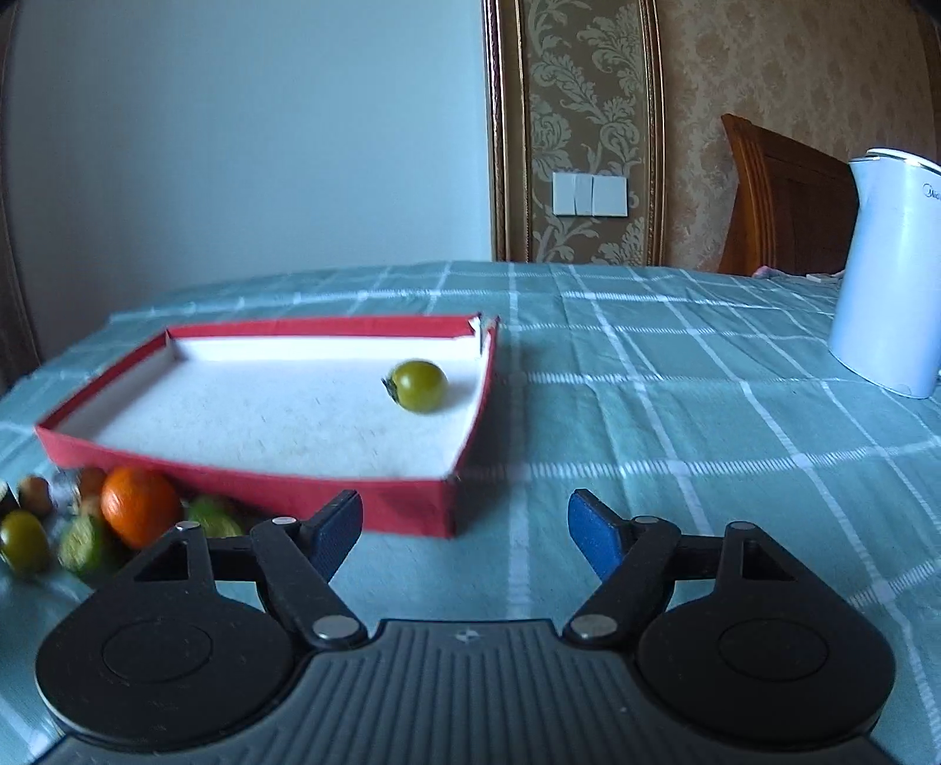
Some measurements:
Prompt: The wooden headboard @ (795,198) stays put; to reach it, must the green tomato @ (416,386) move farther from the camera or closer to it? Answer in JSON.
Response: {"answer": "farther"}

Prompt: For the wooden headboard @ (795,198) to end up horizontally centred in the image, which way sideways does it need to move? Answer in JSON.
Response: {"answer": "left"}

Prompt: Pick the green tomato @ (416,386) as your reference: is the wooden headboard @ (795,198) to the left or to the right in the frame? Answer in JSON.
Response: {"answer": "right"}

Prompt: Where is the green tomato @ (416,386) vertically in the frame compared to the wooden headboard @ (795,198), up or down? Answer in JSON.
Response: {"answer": "down"}

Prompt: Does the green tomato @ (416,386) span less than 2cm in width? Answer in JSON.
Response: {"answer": false}

